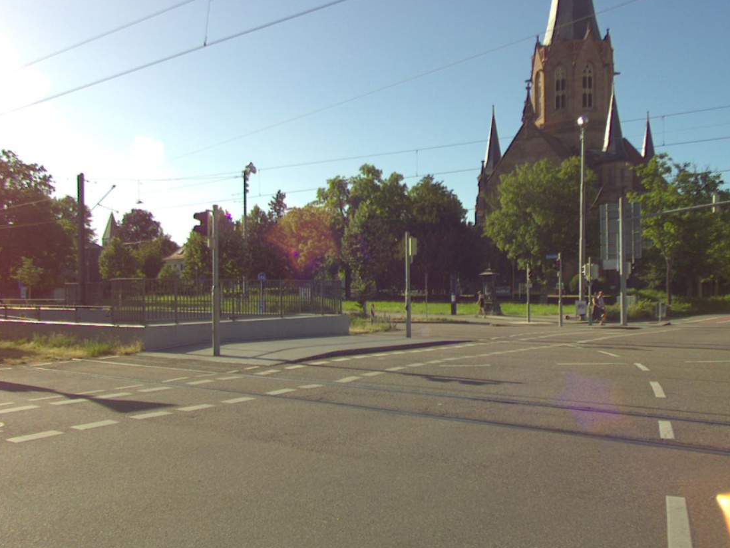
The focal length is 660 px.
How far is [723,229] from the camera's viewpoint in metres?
57.5

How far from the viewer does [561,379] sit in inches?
407

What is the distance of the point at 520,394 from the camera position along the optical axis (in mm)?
9233

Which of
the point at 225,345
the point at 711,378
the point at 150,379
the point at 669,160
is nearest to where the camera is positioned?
the point at 711,378

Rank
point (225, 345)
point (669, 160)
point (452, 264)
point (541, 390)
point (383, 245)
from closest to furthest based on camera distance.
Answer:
point (541, 390), point (225, 345), point (383, 245), point (669, 160), point (452, 264)

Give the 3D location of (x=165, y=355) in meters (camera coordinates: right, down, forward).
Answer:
(-4.55, 1.81, 15.06)

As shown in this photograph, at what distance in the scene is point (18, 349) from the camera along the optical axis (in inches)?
677

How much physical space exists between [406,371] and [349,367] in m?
1.28

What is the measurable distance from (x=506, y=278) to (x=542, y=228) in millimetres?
10555

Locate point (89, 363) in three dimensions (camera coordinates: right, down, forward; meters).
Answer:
(-5.89, 1.85, 14.12)

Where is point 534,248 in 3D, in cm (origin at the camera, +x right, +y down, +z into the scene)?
(1647, -240, 6479)

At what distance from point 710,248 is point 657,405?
65020 millimetres

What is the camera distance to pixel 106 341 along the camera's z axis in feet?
55.4

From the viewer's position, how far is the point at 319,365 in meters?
12.8

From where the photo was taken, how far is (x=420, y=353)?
15.3 meters

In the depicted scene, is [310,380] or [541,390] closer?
[541,390]

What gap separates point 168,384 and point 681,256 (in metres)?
58.2

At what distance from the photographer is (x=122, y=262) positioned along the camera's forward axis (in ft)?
195

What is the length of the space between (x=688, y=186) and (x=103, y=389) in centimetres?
5068

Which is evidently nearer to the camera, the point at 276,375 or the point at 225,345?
the point at 276,375

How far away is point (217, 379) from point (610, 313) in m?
36.2

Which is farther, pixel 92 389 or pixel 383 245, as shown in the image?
pixel 383 245

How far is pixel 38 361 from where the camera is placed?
14470 millimetres
